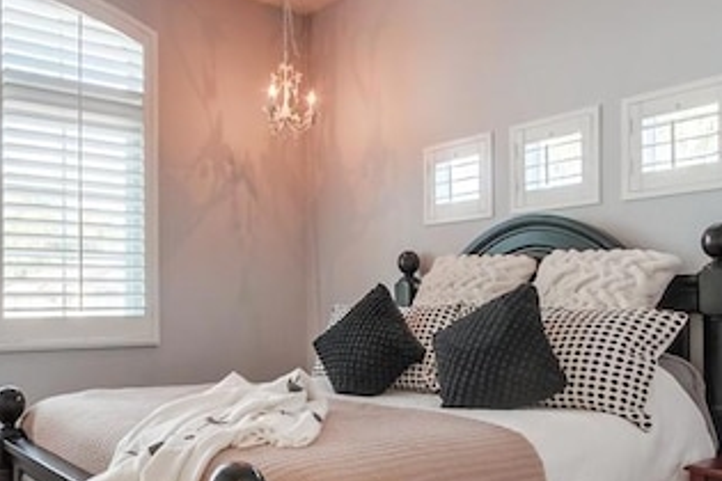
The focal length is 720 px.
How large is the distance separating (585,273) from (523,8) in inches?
53.3

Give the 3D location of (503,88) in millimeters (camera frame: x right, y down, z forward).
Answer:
(641, -697, 3534)

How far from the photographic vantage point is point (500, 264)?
123 inches

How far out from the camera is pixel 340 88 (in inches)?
172

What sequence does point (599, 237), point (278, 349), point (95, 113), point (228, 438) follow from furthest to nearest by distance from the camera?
1. point (278, 349)
2. point (95, 113)
3. point (599, 237)
4. point (228, 438)

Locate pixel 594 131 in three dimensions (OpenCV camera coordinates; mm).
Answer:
(944, -436, 3161)

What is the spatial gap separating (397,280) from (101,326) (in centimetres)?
157

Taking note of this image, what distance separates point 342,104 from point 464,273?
5.31 feet

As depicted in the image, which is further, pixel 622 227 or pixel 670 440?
pixel 622 227

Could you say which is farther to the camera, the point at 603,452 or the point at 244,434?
the point at 603,452

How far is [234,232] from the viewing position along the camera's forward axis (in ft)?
13.6

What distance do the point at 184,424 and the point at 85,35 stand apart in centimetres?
265

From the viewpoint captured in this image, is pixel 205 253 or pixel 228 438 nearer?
pixel 228 438

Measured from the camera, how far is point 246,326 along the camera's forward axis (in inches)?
163

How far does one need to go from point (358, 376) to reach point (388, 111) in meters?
1.86

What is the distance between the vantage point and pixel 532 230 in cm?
326

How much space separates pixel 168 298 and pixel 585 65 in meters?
2.31

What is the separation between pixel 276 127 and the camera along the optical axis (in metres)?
4.21

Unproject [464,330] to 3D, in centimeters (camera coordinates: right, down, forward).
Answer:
(33, 31, 243)

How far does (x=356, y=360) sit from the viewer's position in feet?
8.77

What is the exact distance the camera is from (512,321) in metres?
2.36

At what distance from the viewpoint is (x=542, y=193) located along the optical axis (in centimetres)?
333

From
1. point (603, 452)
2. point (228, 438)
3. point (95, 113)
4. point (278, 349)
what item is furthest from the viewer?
point (278, 349)
